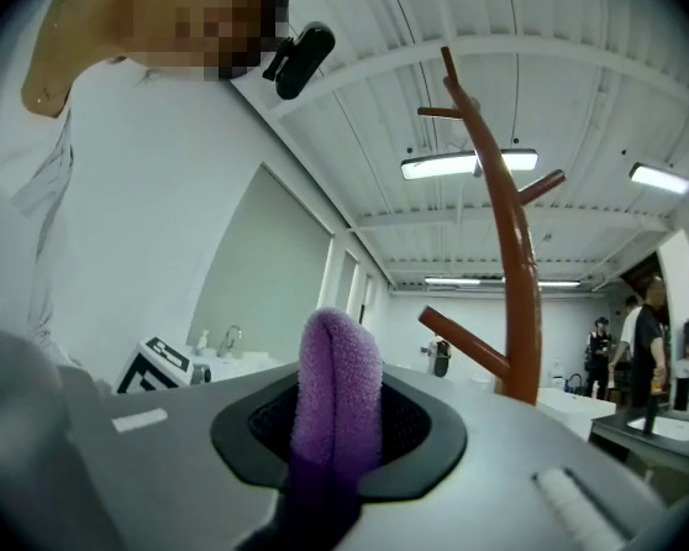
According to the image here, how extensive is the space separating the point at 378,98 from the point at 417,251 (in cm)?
273.1

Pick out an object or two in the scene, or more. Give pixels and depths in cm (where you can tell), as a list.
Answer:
- folded cloth (337, 376)
- pole (514, 271): 13.5 cm

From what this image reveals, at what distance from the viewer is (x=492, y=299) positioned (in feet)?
12.729

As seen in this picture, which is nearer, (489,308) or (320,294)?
(320,294)

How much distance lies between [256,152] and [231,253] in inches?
36.22

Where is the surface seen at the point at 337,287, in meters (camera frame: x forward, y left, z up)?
(2.661, 0.097, -0.168)

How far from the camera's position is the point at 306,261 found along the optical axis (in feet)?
7.225

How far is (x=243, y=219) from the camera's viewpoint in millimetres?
1447

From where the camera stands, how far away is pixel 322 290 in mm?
2441

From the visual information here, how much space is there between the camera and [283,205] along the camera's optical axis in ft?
6.053

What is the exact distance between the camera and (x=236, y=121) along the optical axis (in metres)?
1.152

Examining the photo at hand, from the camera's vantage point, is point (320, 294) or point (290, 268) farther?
point (320, 294)

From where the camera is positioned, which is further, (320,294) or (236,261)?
(320,294)

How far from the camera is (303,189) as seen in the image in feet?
6.502

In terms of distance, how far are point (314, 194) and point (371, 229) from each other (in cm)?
96.4

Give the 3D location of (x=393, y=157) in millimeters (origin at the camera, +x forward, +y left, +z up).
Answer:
(1681, -500, 1201)

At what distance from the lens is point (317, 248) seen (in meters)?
2.407

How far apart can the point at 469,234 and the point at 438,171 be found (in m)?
1.683
